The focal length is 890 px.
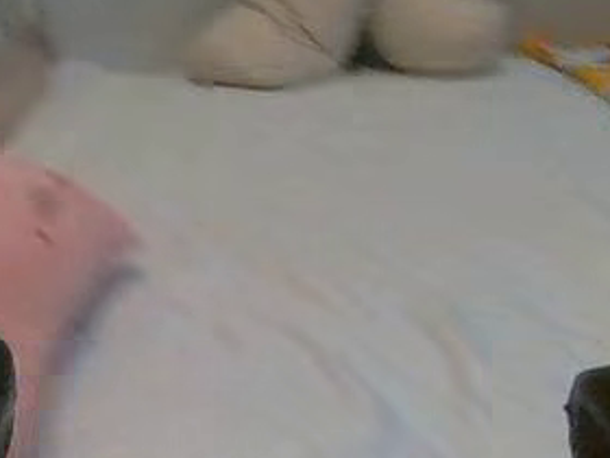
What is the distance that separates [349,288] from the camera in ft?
2.22

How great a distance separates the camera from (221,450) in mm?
483

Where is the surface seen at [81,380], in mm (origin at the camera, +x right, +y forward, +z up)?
(-141, 542, -96)

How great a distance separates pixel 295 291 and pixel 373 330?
81mm

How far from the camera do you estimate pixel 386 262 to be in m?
0.73

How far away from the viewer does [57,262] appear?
1.752ft

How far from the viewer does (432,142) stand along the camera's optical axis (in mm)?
1020

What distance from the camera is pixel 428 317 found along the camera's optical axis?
636 mm

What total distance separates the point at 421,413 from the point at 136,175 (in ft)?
1.66

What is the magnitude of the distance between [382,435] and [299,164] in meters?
0.49

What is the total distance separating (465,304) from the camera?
0.66 metres

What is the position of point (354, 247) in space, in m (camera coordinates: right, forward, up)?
(0.040, 0.755, -0.017)

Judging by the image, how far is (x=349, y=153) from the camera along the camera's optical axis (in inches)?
38.96

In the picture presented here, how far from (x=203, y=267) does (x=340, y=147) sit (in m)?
0.35

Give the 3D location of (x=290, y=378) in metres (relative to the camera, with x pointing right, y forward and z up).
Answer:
(-0.009, 0.556, -0.095)

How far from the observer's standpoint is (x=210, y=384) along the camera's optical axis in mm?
544

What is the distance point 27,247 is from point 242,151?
513 mm
